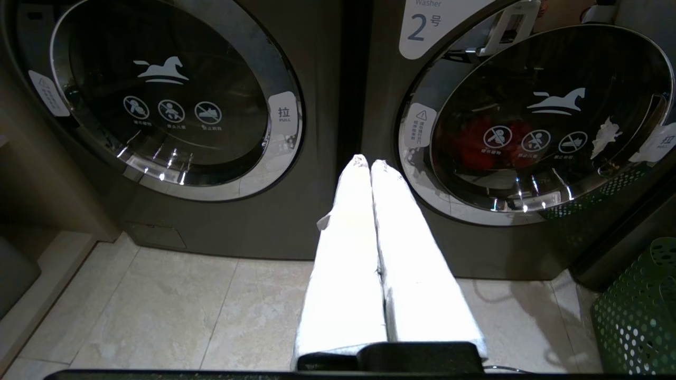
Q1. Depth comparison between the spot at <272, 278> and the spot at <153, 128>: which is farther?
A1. The spot at <272, 278>

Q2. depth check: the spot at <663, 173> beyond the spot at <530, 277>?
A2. Nope

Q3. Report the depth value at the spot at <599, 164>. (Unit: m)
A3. Approximately 0.734 m

